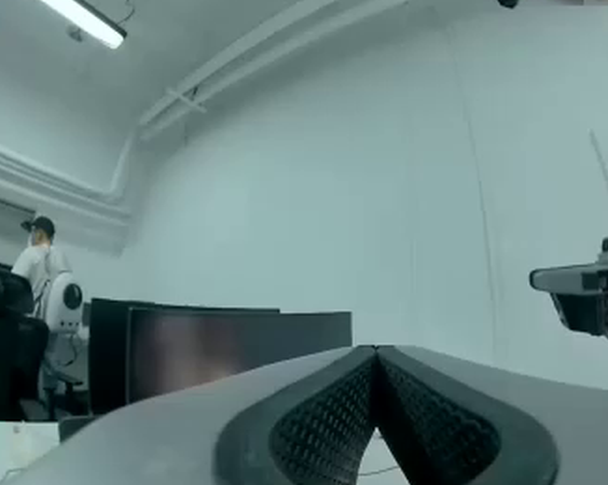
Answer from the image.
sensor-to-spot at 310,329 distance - 0.68 metres
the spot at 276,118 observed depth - 1.88 metres
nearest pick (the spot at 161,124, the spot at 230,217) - The spot at 230,217
